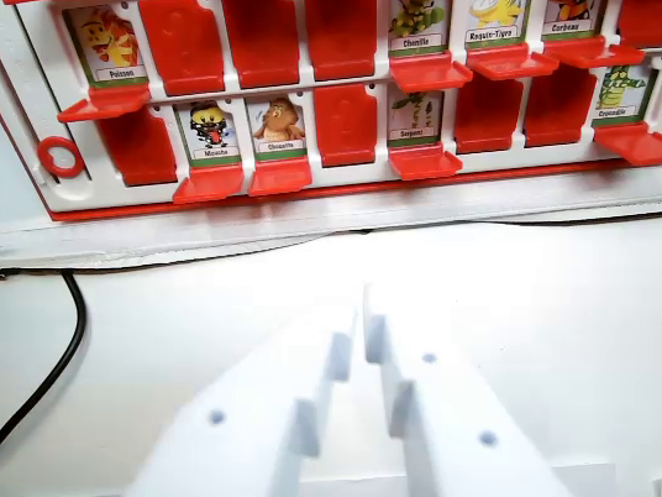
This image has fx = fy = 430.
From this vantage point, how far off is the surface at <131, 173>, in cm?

20.3 cm

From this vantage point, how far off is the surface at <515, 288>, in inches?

8.8 in

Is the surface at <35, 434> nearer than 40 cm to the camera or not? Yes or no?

yes

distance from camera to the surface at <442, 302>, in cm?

22.3 cm

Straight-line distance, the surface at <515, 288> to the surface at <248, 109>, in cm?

15.9 cm

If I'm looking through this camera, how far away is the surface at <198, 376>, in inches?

8.6 in

